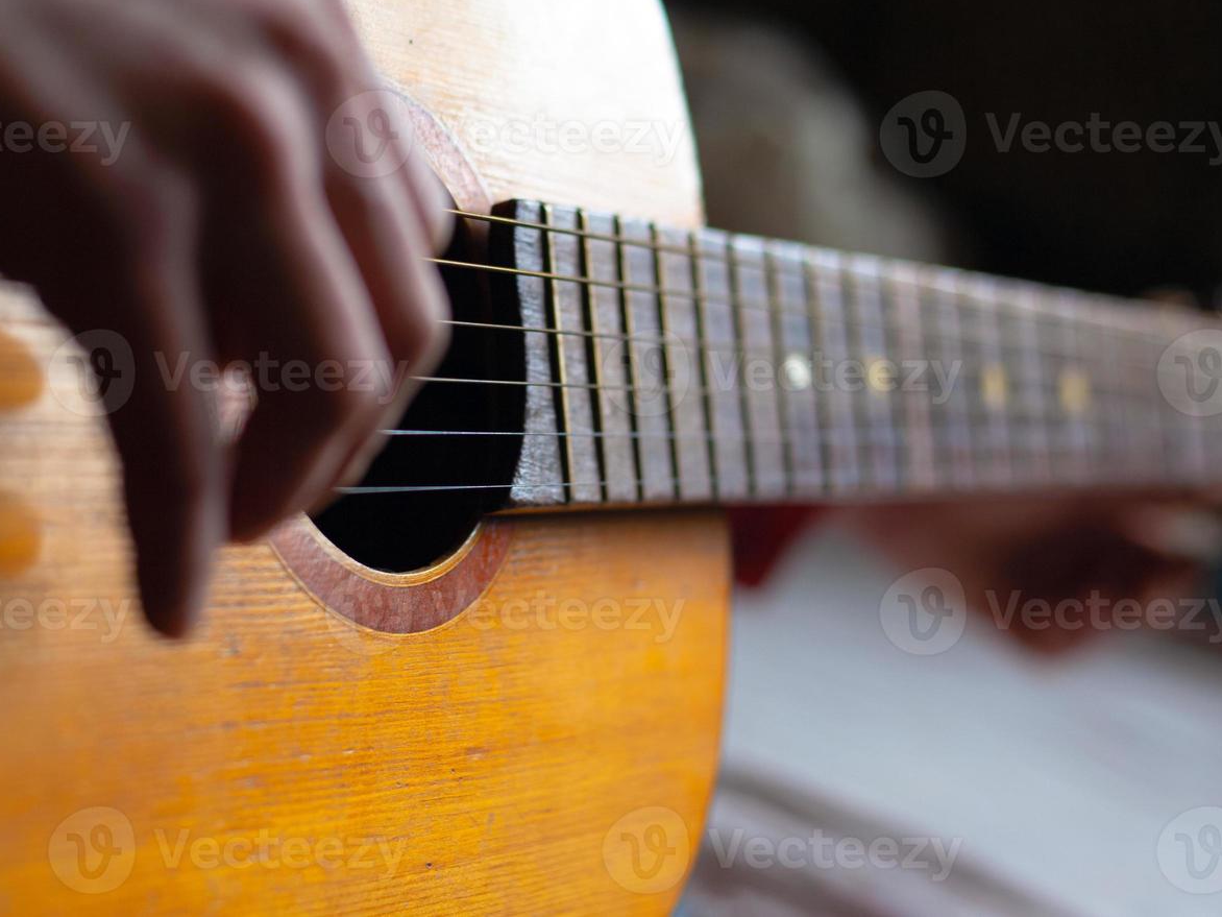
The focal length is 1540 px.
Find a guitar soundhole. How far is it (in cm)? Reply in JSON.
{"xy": [440, 441], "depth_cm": 30.9}
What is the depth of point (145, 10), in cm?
19.9
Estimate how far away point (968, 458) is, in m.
0.456
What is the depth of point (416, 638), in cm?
28.3
